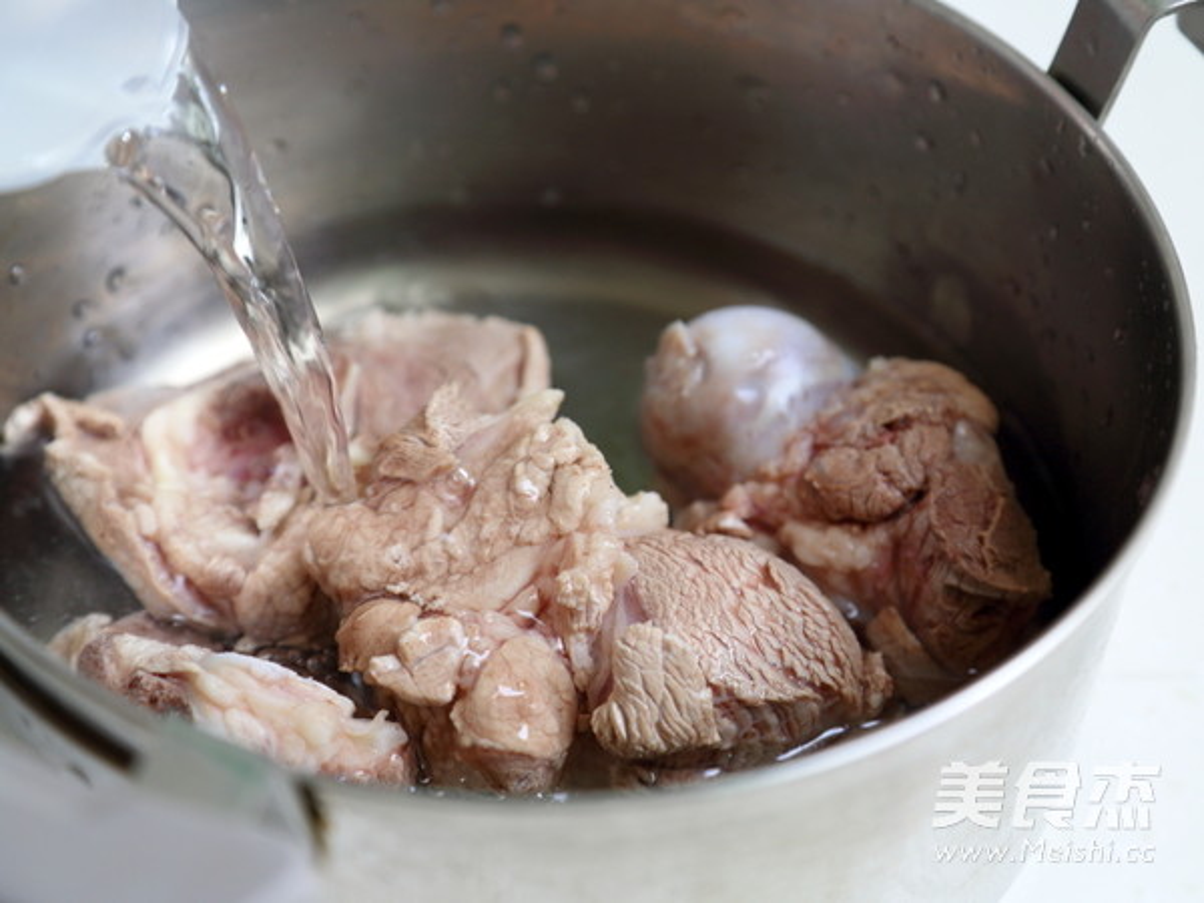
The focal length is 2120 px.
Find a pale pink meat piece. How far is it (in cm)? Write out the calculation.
Location: (889, 514)
Endpoints: (661, 354), (1030, 619)
Apparent size = sqrt((1030 - 661)^2 + (619 - 354)^2) = 454 px
Real size ≈ 8.5 cm
Distance from the camera = focal length * real size / apparent size = 2120 * 8.5 / 454 = 39.7 cm
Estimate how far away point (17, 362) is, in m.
0.46
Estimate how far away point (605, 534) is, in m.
0.38
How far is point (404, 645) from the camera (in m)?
0.36
